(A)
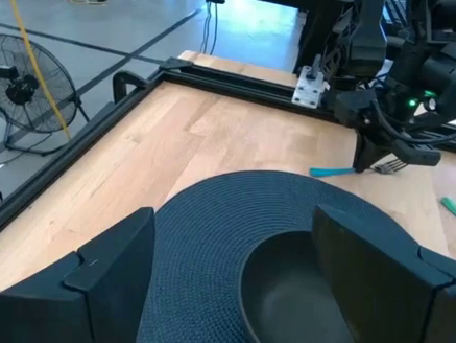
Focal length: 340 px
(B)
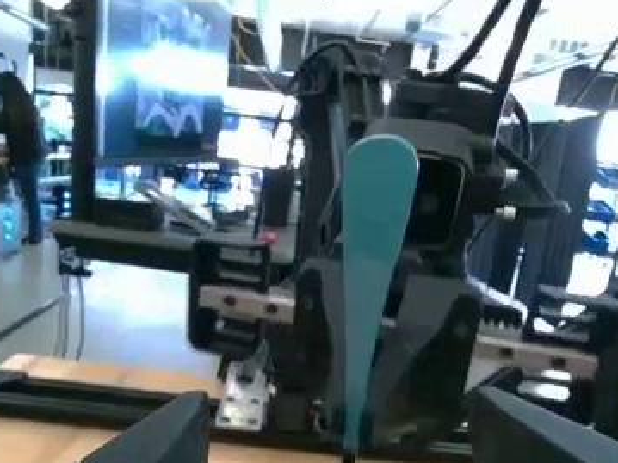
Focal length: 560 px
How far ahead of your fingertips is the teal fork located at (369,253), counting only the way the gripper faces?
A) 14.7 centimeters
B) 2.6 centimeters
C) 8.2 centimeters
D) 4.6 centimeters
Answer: D)
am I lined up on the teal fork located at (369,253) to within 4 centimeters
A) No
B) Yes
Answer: B)
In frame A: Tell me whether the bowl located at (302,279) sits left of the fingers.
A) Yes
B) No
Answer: B)
